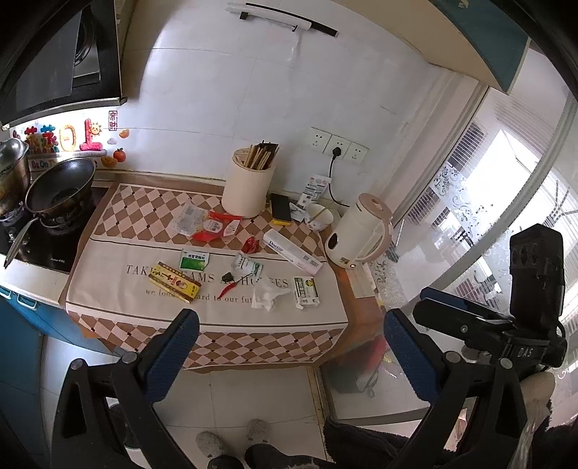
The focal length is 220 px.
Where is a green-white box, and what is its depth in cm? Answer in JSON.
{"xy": [306, 291], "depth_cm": 61.2}
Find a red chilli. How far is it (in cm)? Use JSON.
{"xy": [231, 286], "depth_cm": 55.1}
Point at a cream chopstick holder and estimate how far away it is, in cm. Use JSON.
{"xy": [248, 188], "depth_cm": 64.8}
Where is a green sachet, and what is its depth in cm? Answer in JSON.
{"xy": [194, 261], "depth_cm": 56.0}
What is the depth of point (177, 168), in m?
0.686
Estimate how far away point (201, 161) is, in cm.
68.8
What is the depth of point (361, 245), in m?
0.665
